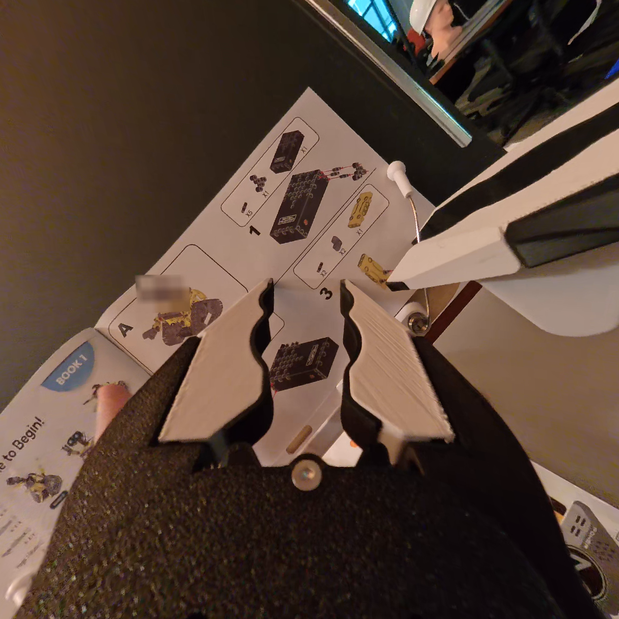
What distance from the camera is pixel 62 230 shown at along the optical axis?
5.75 inches

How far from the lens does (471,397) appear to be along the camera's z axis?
0.237ft

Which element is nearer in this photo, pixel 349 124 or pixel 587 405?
pixel 349 124

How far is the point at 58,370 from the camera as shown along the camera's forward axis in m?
0.140

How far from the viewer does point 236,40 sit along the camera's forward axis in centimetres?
15.6

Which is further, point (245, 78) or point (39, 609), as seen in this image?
point (245, 78)

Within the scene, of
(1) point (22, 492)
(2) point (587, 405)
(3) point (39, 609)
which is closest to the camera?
(3) point (39, 609)

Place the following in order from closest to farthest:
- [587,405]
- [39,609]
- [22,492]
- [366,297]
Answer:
1. [39,609]
2. [366,297]
3. [22,492]
4. [587,405]

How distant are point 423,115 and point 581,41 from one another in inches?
89.74

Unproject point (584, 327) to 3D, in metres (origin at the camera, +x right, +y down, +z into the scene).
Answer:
(0.096, 0.006, 0.091)

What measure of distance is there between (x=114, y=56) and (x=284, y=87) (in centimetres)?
9.9

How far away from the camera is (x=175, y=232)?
15.0cm

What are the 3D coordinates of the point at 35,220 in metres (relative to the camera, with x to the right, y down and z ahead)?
(-0.153, -0.050, 0.146)

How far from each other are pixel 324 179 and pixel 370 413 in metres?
0.136

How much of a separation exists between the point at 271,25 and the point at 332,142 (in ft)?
0.266

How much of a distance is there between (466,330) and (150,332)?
295mm

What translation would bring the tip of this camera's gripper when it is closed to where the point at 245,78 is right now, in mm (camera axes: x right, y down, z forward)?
(-38, -123, 2)

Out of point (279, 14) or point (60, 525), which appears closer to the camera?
point (60, 525)

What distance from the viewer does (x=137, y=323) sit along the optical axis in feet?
0.480

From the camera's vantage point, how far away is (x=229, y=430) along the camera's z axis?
0.211 ft

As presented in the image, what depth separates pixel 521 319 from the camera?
251mm

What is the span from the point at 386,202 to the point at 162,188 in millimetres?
132

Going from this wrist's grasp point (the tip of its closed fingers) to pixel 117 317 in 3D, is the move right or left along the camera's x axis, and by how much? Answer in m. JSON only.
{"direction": "left", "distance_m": 0.108}

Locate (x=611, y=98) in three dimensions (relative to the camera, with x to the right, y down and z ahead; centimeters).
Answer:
(9.7, -6.8, 8.4)

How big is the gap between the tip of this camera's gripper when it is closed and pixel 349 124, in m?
0.101

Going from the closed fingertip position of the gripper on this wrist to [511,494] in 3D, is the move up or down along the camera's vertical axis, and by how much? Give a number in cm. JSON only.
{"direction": "down", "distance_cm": 5.2}

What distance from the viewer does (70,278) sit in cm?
14.6
